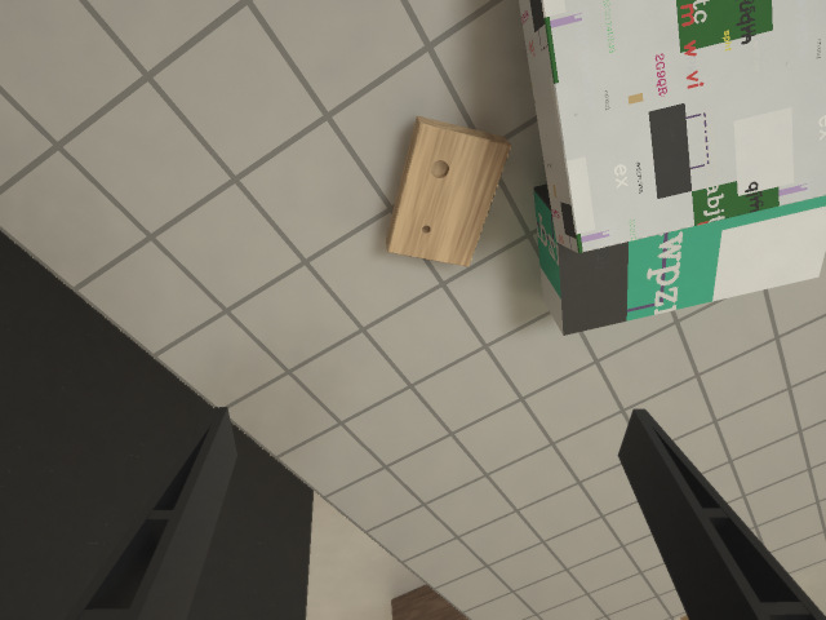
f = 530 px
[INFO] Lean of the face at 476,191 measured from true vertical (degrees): 90
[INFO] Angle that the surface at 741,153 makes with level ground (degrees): 18
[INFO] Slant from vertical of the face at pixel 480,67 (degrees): 90
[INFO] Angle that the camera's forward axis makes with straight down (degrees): 34
